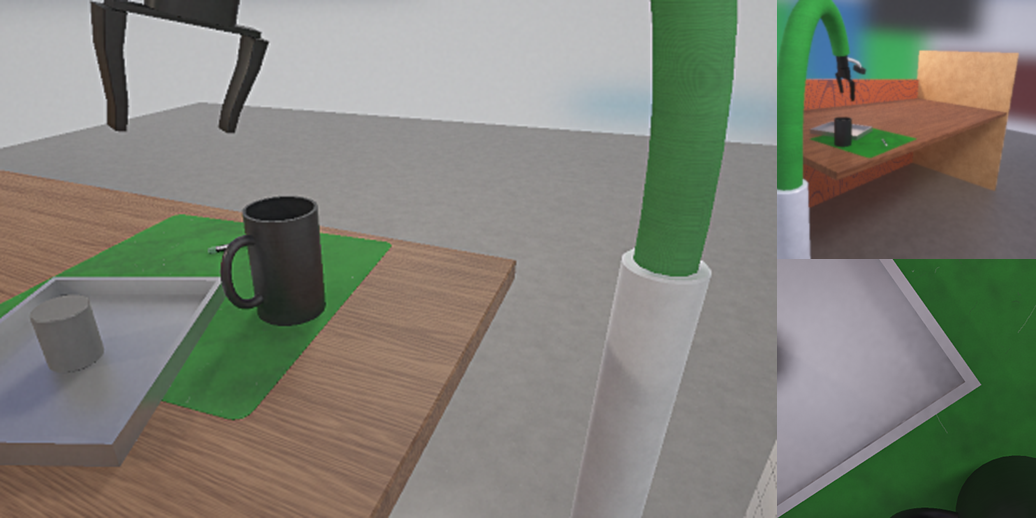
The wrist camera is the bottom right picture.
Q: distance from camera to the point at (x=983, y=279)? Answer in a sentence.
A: It's roughly 289 mm from the lens.
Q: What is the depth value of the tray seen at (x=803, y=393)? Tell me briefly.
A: Somewhere near 300 mm.
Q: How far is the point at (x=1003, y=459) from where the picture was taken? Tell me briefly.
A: 287 mm from the camera.
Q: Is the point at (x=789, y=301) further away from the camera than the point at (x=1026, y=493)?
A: Yes
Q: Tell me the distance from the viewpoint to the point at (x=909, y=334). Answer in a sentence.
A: The camera is 292 mm from the point at (x=909, y=334).
